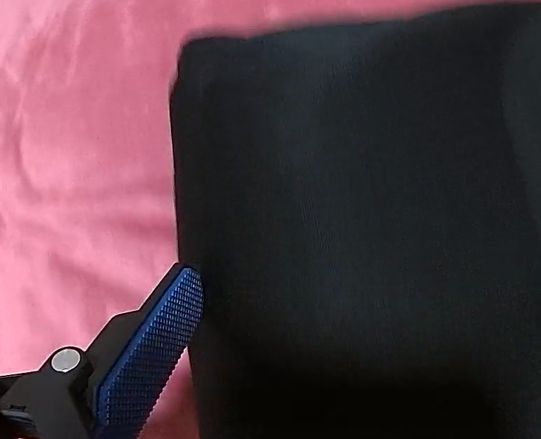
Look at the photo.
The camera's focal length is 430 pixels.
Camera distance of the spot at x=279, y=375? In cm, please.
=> approx. 11.4 cm
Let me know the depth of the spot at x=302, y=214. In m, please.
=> approx. 0.131 m
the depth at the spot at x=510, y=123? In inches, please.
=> approx. 5.0 in
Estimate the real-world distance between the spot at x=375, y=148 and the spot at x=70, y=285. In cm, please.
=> approx. 13.9 cm
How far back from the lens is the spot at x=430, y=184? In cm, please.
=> approx. 12.5 cm
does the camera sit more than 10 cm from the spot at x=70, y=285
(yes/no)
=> yes
